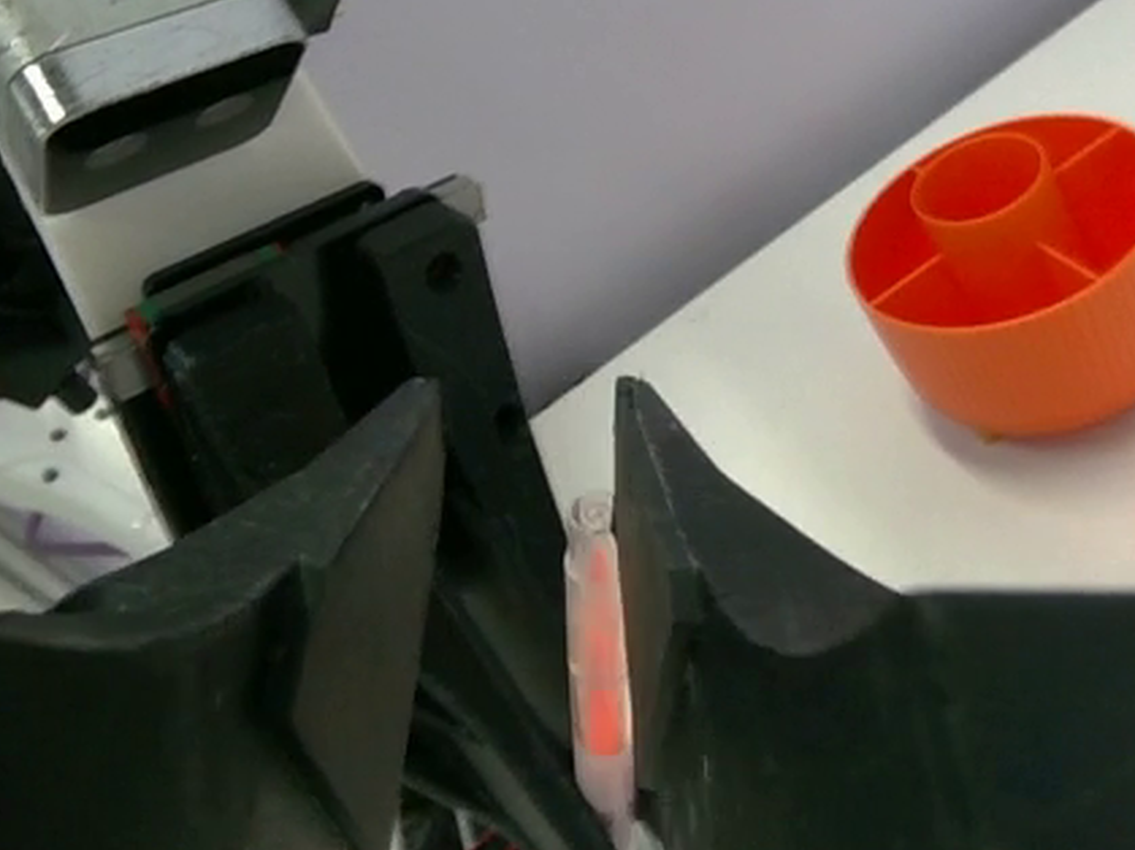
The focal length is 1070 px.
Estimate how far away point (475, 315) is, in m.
0.201
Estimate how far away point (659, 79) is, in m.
0.735
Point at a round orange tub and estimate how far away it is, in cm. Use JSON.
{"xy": [1019, 266], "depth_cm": 48.0}
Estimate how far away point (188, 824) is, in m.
0.058
